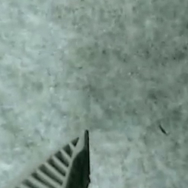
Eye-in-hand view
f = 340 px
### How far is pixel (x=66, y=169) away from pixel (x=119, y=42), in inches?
They're about 1.7 inches apart.

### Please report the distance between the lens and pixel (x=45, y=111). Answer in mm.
The depth is 116 millimeters.

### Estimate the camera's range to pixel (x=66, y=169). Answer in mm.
It's 98 millimeters away.

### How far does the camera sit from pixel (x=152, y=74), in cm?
I'd say 11.0 centimeters.

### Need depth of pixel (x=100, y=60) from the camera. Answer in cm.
11.0 centimeters or so.

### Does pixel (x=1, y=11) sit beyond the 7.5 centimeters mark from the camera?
yep

